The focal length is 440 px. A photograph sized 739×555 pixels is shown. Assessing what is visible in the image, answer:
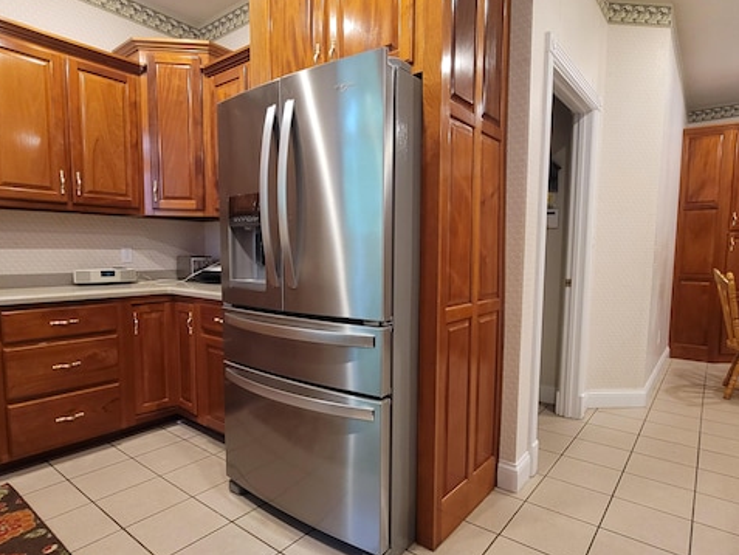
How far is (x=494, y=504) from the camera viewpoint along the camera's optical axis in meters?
1.97

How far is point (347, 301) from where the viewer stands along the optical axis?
5.07 ft

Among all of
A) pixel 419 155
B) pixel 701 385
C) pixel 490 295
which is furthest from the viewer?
pixel 701 385

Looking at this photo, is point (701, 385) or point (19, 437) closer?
point (19, 437)

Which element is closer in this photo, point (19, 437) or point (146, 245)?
point (19, 437)

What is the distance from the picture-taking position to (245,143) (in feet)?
6.10

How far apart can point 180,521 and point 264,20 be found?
2327mm

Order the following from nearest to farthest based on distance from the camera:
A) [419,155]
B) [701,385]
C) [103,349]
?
[419,155], [103,349], [701,385]

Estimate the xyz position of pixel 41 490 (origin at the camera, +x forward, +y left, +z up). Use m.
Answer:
(2.08, 1.60, -1.04)

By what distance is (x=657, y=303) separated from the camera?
366cm

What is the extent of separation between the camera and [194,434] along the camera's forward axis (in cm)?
276

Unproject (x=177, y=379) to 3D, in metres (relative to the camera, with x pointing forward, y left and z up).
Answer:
(2.82, 1.25, -0.67)

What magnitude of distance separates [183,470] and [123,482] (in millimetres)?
281

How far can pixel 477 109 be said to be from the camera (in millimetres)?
1842

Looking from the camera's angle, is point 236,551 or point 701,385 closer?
point 236,551

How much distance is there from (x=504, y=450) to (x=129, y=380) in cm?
222

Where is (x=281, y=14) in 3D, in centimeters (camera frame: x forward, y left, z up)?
(208, 41, 120)

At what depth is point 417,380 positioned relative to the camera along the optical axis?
5.44 feet

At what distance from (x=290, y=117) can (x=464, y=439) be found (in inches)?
57.5

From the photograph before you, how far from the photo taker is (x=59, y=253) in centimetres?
292

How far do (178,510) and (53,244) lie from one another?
2000 millimetres

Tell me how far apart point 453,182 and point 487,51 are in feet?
2.17

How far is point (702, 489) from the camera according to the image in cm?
209
